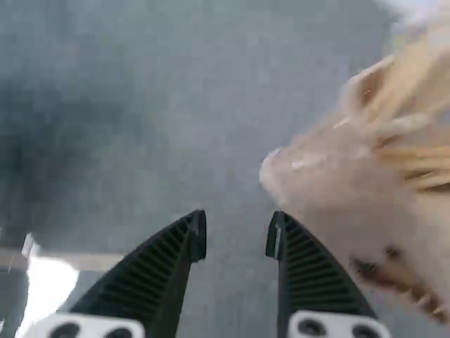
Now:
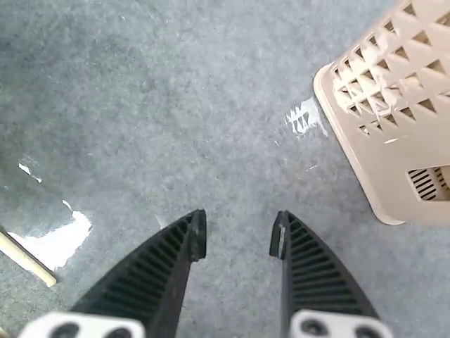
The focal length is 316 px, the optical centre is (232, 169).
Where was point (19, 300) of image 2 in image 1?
out of view
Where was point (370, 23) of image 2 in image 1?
[308, 111]
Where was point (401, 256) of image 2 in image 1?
hidden
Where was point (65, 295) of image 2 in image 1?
out of view
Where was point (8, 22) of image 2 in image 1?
out of view
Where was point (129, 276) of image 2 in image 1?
on the gripper
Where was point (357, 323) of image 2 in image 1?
on the gripper
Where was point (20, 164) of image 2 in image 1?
out of view
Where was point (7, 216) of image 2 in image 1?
out of view
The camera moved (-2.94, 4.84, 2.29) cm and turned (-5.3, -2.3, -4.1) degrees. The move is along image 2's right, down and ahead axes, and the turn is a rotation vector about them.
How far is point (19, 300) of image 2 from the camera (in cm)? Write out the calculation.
In image 1: out of view, so can't triangulate
Depth by eye ≈ 22.1 cm
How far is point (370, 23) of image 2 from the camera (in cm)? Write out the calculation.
In image 1: (308, 111)
Lens distortion: small
Corrected for the turn = (308, 111) rotated by (5.3, 2.3, 4.1) degrees = (328, 86)
Parallax in y = 86 - 23 = 63 px
Pixels from centre = 86 - 169 = -83 px
Depth = (focal length · move down - pixels from centre · move ahead) / parallax = (316 · 4.84 - (-83) · 2.29) / 63 = (1529.44 - (-190.07)) / 63 = 1719.51 / 63 = 27.3 cm
